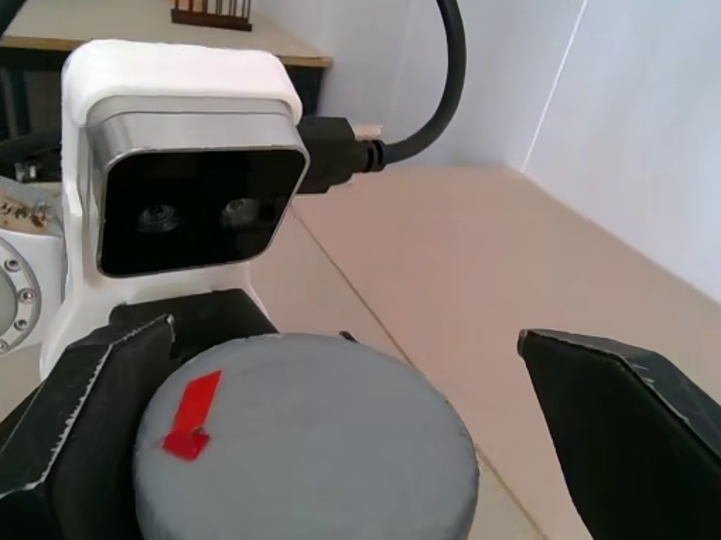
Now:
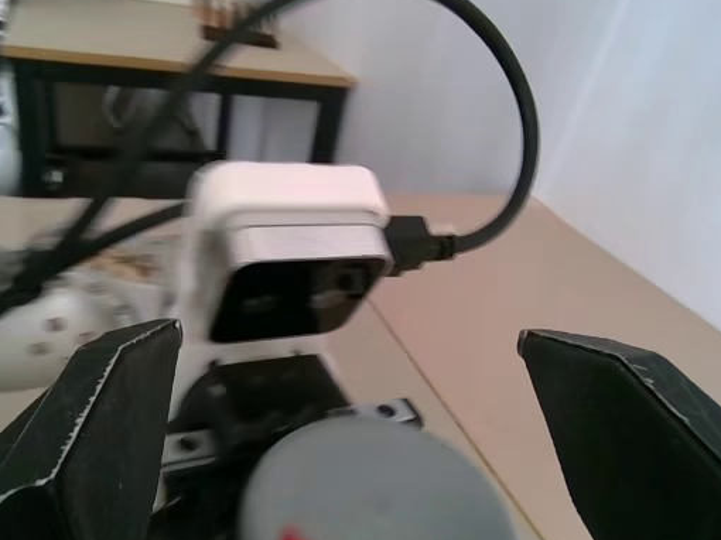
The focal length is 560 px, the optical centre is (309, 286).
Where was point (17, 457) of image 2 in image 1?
on the gripper
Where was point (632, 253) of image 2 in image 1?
[616, 223]
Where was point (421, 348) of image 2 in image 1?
[397, 325]
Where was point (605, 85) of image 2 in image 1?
[583, 50]
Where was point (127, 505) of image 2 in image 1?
on the gripper
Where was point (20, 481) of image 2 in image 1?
on the gripper
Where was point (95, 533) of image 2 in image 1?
on the gripper
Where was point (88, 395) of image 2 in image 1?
on the gripper
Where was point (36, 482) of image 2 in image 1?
on the gripper
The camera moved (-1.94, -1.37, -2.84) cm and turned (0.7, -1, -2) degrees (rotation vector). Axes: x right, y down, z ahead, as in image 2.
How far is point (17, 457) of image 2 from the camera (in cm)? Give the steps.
Match in image 1: it moves with the camera, so can't triangulate
Estimated depth: about 6.0 cm
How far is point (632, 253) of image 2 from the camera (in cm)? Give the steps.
Match in image 1: (616, 223)
Lens distortion: small
Without the rotation = (616, 223) rotated by (-0.7, 1, 2) degrees = (630, 240)
Disparity in y = 240 - 253 = -13 px
Pixels from centre = 240 - 286 = -46 px
Depth = (focal length * move down - pixels from centre * move ahead) / disparity = (560 * (-1.37) - (-46) * (-2.84)) / (-13) = (-767.2 - 130.64) / (-13) = -897.84 / (-13) = 69.1 cm
